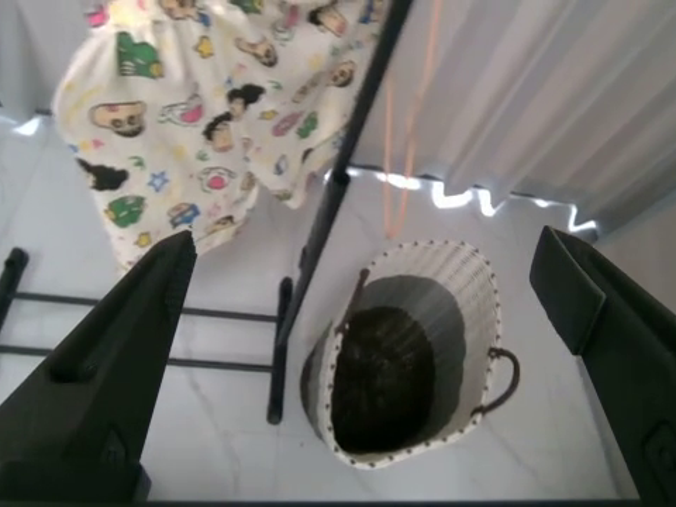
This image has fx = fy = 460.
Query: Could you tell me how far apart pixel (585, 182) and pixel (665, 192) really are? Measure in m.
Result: about 0.32 m
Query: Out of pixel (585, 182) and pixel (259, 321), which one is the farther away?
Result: pixel (585, 182)
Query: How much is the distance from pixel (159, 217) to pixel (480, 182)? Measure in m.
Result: about 1.34 m
